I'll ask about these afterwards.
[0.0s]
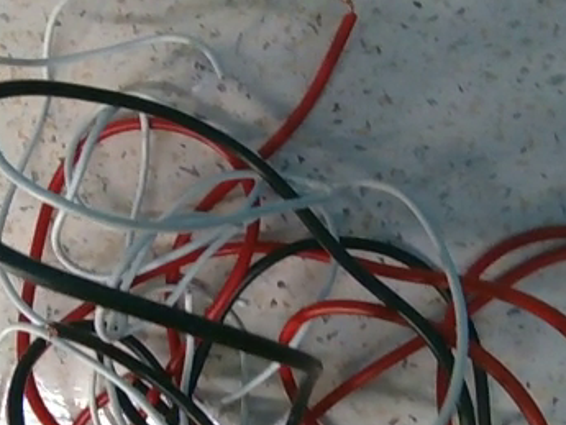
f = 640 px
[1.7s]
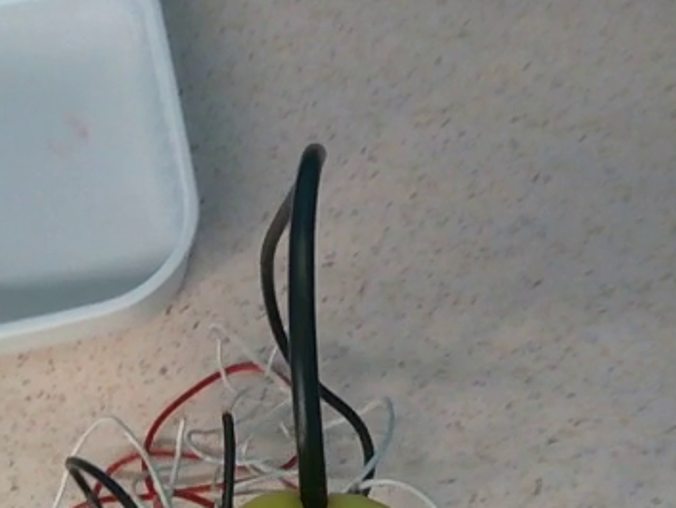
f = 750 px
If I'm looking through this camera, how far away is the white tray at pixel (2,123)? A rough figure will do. 41 centimetres
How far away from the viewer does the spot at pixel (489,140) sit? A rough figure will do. 44 centimetres
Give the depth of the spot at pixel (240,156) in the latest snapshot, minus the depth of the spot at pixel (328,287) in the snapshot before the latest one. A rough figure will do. 25 centimetres
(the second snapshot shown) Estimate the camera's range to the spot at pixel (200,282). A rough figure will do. 39 centimetres
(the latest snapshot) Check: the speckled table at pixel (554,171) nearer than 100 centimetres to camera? Yes
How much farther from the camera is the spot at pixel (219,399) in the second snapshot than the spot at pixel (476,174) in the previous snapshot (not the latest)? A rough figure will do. 20 centimetres
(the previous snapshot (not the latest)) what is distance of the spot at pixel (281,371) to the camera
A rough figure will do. 17 centimetres
